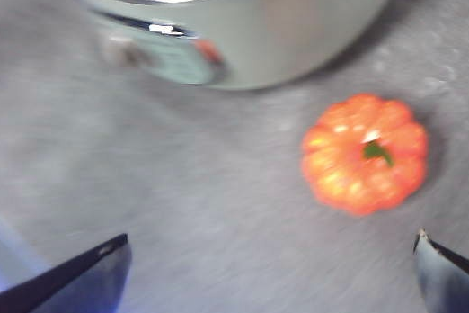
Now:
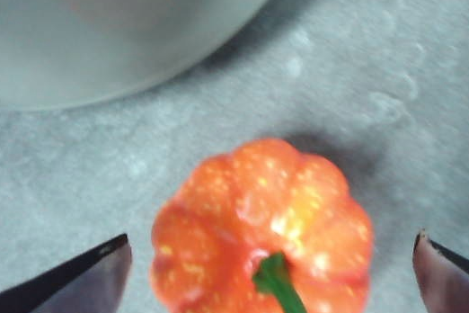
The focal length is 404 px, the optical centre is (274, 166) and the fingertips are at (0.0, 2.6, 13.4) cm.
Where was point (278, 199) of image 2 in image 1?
[372, 116]
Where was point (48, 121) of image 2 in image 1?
[233, 104]
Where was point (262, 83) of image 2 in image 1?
[359, 76]
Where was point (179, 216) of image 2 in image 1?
[320, 128]
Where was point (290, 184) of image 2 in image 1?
[379, 109]
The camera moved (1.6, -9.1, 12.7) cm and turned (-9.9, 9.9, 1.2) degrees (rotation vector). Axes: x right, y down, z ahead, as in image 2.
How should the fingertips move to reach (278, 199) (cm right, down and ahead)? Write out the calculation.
In image 1: (372, 116)
Lens distortion: small
Without the rotation = (372, 116) rotated by (9.9, -9.9, -1.2) degrees = (301, 44)
Shift in y = 44 - 199 = -155 px
Pixels from centre = 44 - 166 = -122 px
Depth = (focal length × move down - pixels from centre × move ahead) / shift = (404 × (-9.1) - (-122) × 12.7) / (-155) = (-3676.4 - (-1549.4)) / (-155) = -2127 / (-155) = 13.7 cm
Right of the camera = (x - centre x) × depth / focal length = (278 - 274) × 13.7 / 404 = 0.1 cm
Down from the camera = (y - centre y) × depth / focal length = (199 - 166) × 13.7 / 404 = 1.1 cm
Offset = (right, down, depth) - fingertips = (0.1, 1.1, 13.7) - (0.0, 2.6, 13.4) = (0.1, -1.5, 0.3) cm
If I closed now, would that point be between the fingertips? maybe
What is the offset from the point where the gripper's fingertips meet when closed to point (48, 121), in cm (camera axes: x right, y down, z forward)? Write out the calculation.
In image 1: (233, 104)
Lens distortion: small
Without the rotation = (233, 104) rotated by (9.9, -9.9, -1.2) degrees = (155, 28)
Shift in x = 155 - 48 = 107 px
Pixels from centre = 155 - 274 = -119 px
Depth = (focal length × move right - pixels from centre × move ahead) / shift = (404 × 1.6 - (-119) × 12.7) / 107 = (646.4 - (-1511.3)) / 107 = 2157.7 / 107 = 20.2 cm
Right of the camera = (x - centre x) × depth / focal length = (48 - 274) × 20.2 / 404 = -11.3 cm
Down from the camera = (y - centre y) × depth / focal length = (121 - 166) × 20.2 / 404 = -2.2 cm
Offset = (right, down, depth) - fingertips = (-11.3, -2.2, 20.2) - (0.0, 2.6, 13.4) = (-11.3, -4.8, 6.8) cm
If I closed now, would that point be between the fingertips? no
